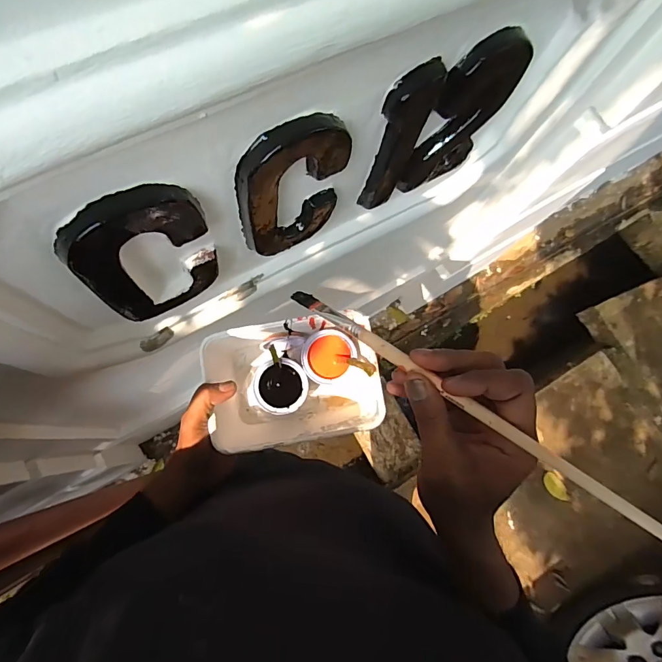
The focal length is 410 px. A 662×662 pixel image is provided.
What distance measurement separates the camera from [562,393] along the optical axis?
4.701 feet

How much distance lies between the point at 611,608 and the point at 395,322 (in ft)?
3.227

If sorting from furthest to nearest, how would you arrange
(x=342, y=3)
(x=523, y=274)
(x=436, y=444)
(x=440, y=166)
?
(x=523, y=274), (x=440, y=166), (x=436, y=444), (x=342, y=3)

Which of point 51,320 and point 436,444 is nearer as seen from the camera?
point 436,444

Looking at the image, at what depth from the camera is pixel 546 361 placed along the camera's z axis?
190.7cm

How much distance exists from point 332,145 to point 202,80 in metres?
0.165

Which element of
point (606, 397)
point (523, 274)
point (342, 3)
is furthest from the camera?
point (523, 274)

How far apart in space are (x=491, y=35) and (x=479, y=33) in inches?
0.62

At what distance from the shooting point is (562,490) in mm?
1360

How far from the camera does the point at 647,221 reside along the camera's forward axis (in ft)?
5.746

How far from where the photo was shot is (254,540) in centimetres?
31.8

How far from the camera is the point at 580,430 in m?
1.442

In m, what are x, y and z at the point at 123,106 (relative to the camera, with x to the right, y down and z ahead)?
(-0.104, -0.112, 0.195)

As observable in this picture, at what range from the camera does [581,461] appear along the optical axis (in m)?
1.398

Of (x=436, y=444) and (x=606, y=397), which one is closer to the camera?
(x=436, y=444)

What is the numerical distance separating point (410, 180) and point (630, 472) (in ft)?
4.543

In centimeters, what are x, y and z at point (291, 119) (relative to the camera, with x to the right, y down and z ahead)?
(-3.1, -16.5, 31.2)

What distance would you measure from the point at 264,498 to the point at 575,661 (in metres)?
1.241

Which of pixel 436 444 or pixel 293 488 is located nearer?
pixel 436 444

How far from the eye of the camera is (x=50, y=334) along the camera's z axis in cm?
38.7

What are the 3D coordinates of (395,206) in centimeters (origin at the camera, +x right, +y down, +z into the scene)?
(9.0, -17.7, 58.0)

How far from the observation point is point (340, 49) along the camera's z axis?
0.237 m

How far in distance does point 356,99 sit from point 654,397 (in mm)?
1578
